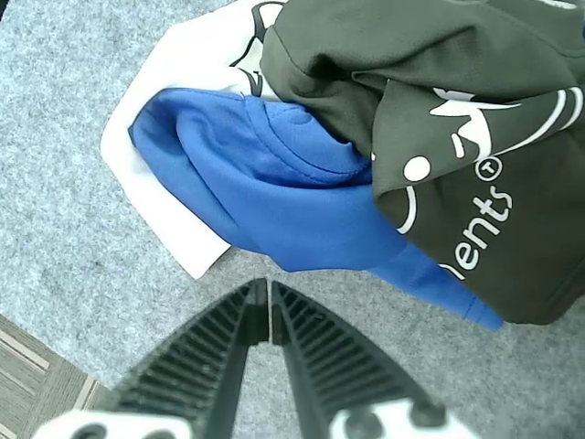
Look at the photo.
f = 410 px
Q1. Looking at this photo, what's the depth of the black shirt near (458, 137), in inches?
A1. It's roughly 6.5 in from the lens.

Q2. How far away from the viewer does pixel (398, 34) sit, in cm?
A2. Around 16.3 cm.

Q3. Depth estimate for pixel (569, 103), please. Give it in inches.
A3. The depth is 6.6 in.

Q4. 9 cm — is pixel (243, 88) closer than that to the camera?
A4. no

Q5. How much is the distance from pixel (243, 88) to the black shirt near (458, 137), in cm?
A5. About 9.3 cm apart.

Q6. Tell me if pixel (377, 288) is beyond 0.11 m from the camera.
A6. yes

